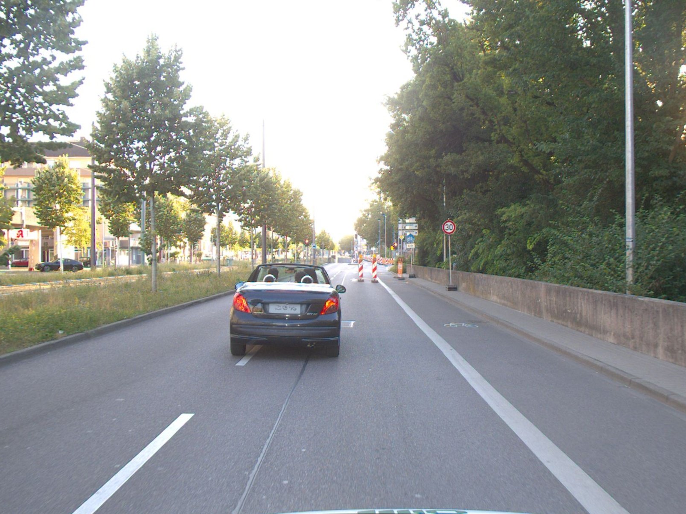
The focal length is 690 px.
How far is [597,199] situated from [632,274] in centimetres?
483

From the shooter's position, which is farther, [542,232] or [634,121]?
[542,232]

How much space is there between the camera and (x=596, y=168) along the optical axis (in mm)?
15514

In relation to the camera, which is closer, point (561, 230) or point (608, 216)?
point (608, 216)

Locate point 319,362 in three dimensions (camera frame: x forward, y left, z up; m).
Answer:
(10.10, 0.34, -1.46)

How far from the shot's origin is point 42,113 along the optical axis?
11.8 metres

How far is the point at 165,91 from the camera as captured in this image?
21090 millimetres

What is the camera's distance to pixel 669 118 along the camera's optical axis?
1470cm

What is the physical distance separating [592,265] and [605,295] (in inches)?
93.9

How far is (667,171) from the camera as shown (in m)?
13.9

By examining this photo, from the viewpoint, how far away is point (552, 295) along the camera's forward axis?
15314 mm

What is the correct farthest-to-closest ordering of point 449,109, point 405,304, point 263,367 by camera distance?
point 449,109, point 405,304, point 263,367

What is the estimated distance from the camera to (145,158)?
20.2 m

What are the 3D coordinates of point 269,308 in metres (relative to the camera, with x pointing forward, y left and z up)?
(9.80, 1.03, -0.69)

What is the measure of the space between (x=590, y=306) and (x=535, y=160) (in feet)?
34.8

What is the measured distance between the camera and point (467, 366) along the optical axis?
9.76 m

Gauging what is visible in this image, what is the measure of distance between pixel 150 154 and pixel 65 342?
1028 cm

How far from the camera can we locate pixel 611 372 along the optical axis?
9150 mm

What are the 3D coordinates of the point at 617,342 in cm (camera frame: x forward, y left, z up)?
(1139, -459, -137)

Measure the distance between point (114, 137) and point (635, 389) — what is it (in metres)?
16.6

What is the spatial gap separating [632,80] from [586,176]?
3347mm

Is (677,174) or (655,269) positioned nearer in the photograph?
(655,269)

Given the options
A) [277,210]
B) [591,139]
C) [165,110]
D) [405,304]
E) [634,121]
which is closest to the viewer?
[634,121]
